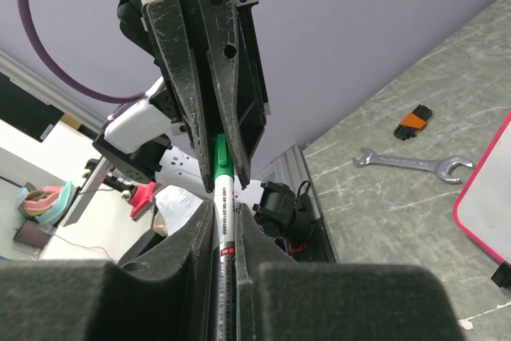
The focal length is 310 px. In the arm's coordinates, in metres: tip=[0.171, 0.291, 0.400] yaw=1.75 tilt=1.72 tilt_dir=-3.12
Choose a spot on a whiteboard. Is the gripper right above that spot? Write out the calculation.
Whiteboard: at (494, 204)
Going straight down, the gripper lands: below the image
Gap right in the image ~ 0.115 m
Gap up in the image ~ 0.161 m
Image right, in the arm's axes = (cos(yaw), sin(yaw)) = (cos(1.75), sin(1.75)) = (-0.178, 0.984)
Image up, in the arm's axes = (-sin(yaw), cos(yaw)) = (-0.984, -0.178)
Move = gap right * image right + gap up * image up = 0.115 * (-0.178, 0.984) + 0.161 * (-0.984, -0.178) = (-0.179, 0.085) m
New position = tip + move = (0.171, 0.291) + (-0.179, 0.085) = (-0.008, 0.376) m
Distance to move = sqrt((-0.179)**2 + 0.085**2) = 0.198 m
Lined up (within 0.02 m)? 0.198 >= 0.02, so no
